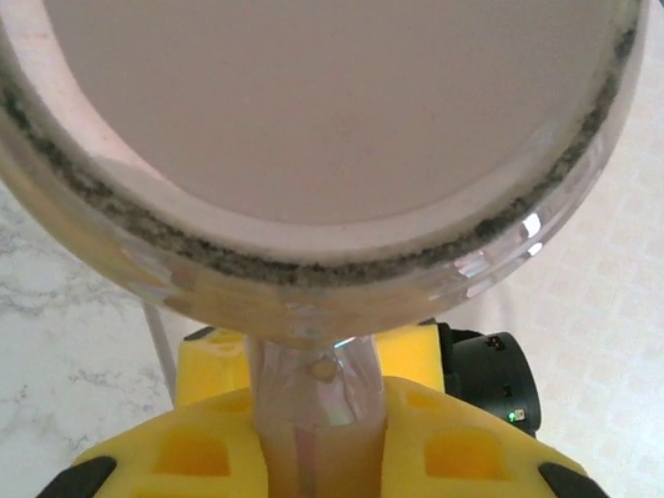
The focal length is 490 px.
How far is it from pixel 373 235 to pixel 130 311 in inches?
29.27

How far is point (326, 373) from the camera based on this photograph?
0.212 feet

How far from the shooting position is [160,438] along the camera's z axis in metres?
0.067

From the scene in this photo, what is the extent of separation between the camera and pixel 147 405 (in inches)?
26.27

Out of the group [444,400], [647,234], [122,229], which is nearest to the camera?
[122,229]

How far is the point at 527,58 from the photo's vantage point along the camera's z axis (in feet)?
0.200

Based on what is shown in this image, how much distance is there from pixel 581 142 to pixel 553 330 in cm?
73.8

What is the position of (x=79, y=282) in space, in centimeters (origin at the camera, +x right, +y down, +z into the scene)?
(-33.5, 4.5, 63.6)

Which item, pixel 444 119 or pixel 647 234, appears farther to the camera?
pixel 647 234

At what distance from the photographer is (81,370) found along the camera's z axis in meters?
0.571

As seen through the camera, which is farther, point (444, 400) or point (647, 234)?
point (647, 234)

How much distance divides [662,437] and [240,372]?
767 millimetres

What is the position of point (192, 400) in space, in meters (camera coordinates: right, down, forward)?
(-0.039, 0.042, 0.134)

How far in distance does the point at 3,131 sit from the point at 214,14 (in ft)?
0.088

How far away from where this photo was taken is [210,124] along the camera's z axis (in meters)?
0.056

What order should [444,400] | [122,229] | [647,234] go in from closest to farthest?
[122,229] < [444,400] < [647,234]

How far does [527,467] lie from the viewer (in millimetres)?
62

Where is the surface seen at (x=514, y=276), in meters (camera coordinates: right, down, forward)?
(0.276, 0.042, 0.743)

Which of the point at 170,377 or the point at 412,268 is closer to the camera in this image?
the point at 412,268

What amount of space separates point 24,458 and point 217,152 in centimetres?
52.1

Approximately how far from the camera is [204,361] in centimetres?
13.3

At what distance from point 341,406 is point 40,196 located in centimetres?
4.5

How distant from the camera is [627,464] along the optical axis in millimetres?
678
